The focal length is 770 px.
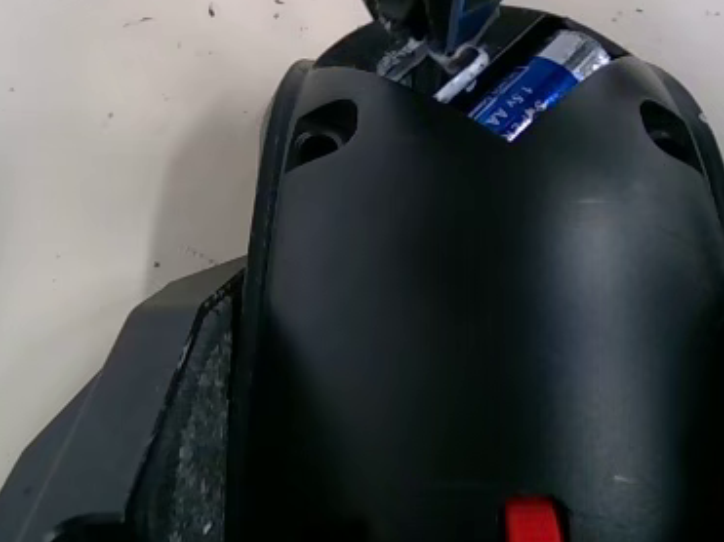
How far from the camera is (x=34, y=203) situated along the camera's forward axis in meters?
0.110

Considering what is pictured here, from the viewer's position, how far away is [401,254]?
0.080 metres

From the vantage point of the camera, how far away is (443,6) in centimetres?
8.8

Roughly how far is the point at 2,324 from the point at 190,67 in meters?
0.048

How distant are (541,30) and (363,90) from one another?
0.033 m

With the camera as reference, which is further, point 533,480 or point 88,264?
point 88,264

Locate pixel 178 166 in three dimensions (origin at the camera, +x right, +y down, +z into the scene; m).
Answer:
(-0.027, -0.015, 0.113)

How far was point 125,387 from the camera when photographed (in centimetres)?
6.8

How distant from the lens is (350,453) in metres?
0.074

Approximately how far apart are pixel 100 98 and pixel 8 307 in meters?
0.035

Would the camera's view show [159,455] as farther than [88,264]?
No

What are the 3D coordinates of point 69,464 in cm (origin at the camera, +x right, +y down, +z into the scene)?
(-2.2, 1.5, 6.1)

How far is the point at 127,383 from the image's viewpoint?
6.8 cm

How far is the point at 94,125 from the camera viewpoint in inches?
4.58

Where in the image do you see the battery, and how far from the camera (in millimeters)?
(527, 92), 99 millimeters

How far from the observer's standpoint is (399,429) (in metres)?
0.074

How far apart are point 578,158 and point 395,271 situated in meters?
0.026

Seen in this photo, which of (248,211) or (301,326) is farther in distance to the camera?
(248,211)
